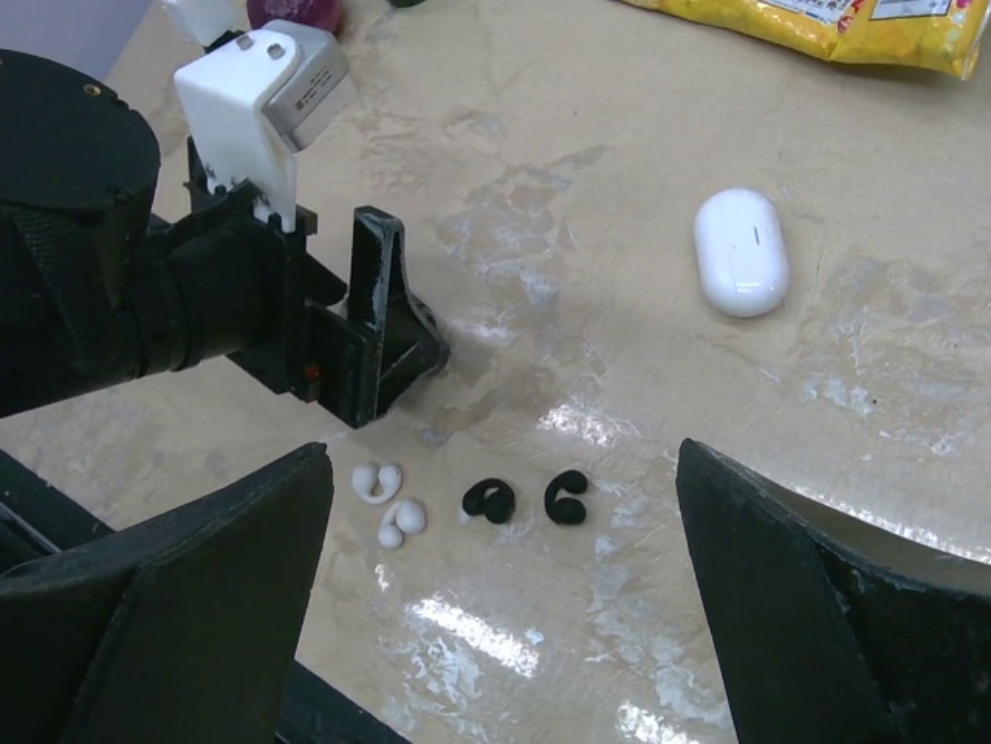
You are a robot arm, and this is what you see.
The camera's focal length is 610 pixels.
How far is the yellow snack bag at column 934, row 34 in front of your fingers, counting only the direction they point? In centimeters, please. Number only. 20.5
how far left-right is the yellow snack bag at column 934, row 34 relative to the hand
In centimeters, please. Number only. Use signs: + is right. 18.9
